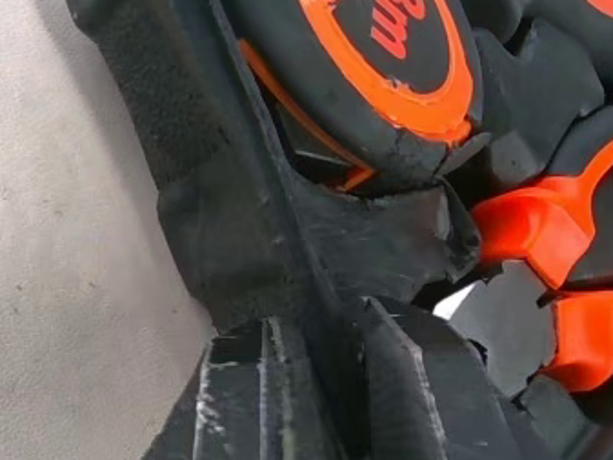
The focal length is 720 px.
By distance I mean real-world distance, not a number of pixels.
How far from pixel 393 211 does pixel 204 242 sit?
0.102 ft

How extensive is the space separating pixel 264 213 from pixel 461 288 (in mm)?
46

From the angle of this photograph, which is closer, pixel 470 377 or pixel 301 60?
pixel 470 377

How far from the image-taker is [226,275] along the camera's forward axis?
108 millimetres

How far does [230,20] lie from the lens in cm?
10.2

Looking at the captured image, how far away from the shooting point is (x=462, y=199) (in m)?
0.145

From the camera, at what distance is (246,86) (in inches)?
3.89

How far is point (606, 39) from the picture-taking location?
0.171 meters

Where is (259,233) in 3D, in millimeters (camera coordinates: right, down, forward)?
(-7, 1, 99)

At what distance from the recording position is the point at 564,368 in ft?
0.471

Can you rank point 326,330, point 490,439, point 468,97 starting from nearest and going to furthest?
point 490,439
point 326,330
point 468,97

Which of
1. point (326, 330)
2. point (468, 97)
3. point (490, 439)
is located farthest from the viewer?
point (468, 97)

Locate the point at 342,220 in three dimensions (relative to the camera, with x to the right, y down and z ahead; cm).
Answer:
(0.5, -0.1, 11.0)

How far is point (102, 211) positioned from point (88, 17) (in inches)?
1.18

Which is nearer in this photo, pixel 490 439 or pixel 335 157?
pixel 490 439

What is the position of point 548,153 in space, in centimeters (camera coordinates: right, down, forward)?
(5.0, -1.5, 15.3)

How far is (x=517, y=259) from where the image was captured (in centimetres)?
13.6

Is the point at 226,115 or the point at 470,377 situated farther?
the point at 226,115

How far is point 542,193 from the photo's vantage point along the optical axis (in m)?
0.146

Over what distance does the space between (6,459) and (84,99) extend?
0.060 m

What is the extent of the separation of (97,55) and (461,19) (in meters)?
0.064

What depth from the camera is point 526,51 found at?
155mm

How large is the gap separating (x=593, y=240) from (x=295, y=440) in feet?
0.367
